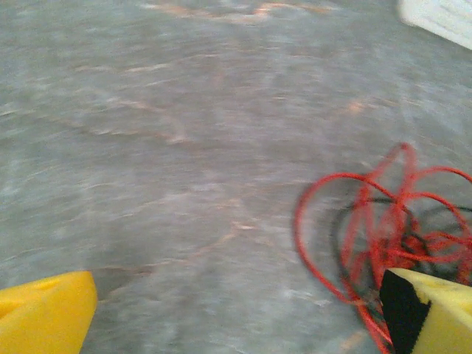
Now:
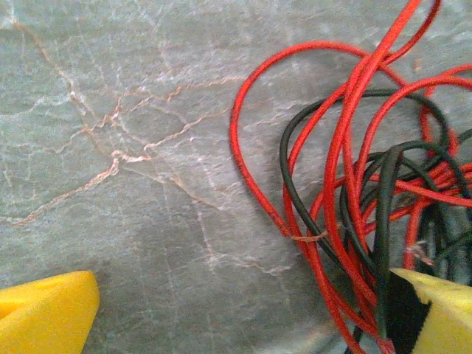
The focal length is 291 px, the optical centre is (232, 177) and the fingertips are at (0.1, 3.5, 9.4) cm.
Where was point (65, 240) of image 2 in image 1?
[206, 275]
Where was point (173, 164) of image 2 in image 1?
[265, 232]
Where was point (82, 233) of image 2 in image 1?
[216, 271]
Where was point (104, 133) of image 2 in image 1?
[229, 210]
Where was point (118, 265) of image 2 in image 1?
[235, 294]
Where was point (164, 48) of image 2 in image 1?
[262, 160]
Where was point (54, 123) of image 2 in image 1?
[202, 201]
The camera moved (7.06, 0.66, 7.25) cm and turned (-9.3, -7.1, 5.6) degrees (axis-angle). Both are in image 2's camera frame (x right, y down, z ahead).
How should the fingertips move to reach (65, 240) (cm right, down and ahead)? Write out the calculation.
Match in image 1: (206, 275)
Lens distortion: small
Corrected for the turn = (206, 275) rotated by (9.3, 7.1, -5.6) degrees = (250, 225)
Parallax in x = 250 - 65 = 185 px
Pixels from centre = 250 - 232 = 18 px
Depth = (focal length * move right - pixels from centre * move ahead) / parallax = (291 * 7.06 - 18 * 7.25) / 185 = (2054.46 - 130.5) / 185 = 1923.96 / 185 = 10.4 cm
Right of the camera = (x - centre x) * depth / focal length = (65 - 232) * 10.4 / 291 = -6.0 cm
Down from the camera = (y - centre y) * depth / focal length = (240 - 177) * 10.4 / 291 = 2.3 cm
Offset = (right, down, depth) - fingertips = (-6.0, 2.3, 10.4) - (0.1, 3.5, 9.4) = (-6.1, -1.2, 1.0) cm
If I closed now, would that point be between the fingertips? no
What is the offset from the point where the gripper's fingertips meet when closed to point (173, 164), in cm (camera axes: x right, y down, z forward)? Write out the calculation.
Match in image 1: (265, 232)
Lens distortion: small
Corrected for the turn = (265, 232) rotated by (9.3, 7.1, -5.6) degrees = (304, 180)
Parallax in x = 304 - 173 = 131 px
Pixels from centre = 304 - 232 = 72 px
Depth = (focal length * move right - pixels from centre * move ahead) / parallax = (291 * 7.06 - 72 * 7.25) / 131 = (2054.46 - 522) / 131 = 1532.46 / 131 = 11.7 cm
Right of the camera = (x - centre x) * depth / focal length = (173 - 232) * 11.7 / 291 = -2.4 cm
Down from the camera = (y - centre y) * depth / focal length = (164 - 177) * 11.7 / 291 = -0.5 cm
Offset = (right, down, depth) - fingertips = (-2.4, -0.5, 11.7) - (0.1, 3.5, 9.4) = (-2.5, -4.0, 2.3) cm
If I closed now, would that point be between the fingertips? no
